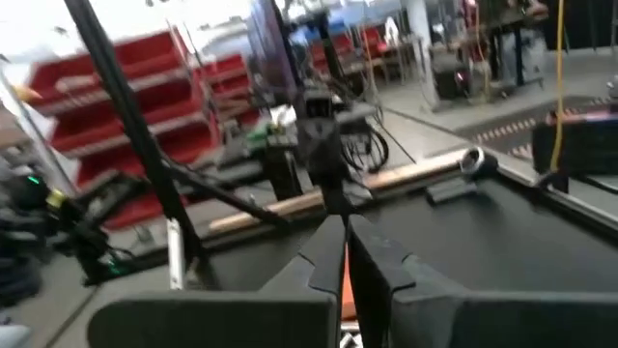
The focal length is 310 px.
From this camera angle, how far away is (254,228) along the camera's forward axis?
758 millimetres

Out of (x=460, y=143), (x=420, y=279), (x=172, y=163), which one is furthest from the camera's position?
(x=460, y=143)

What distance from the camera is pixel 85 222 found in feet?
2.488

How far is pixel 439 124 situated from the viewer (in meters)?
3.522

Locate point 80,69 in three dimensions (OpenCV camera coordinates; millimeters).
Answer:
(-1561, -722, 2103)

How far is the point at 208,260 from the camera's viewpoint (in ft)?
2.297

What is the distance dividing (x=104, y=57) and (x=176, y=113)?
1.618 m

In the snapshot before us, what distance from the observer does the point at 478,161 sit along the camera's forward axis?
25.75 inches

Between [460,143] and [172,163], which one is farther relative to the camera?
[460,143]

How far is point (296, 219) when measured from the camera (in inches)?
28.85

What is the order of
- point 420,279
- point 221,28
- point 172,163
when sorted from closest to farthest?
point 420,279 < point 172,163 < point 221,28

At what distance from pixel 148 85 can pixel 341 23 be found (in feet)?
10.816

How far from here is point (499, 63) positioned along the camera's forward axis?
375.3cm

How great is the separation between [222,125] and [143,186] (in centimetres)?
170.0

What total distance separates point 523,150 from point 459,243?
238.9 cm

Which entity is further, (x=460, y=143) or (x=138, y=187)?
(x=460, y=143)

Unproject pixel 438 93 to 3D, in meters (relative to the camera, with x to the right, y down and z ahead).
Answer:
(1.645, -1.059, 4.023)

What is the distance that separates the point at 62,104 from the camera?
1.993 meters

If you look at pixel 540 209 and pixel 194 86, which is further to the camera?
pixel 194 86

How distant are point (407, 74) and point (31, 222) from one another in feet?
15.302

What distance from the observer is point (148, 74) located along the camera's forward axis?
2.010 m

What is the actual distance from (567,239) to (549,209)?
3.57 inches

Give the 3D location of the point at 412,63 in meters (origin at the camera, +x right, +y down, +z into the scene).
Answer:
(1.476, -1.628, 4.534)
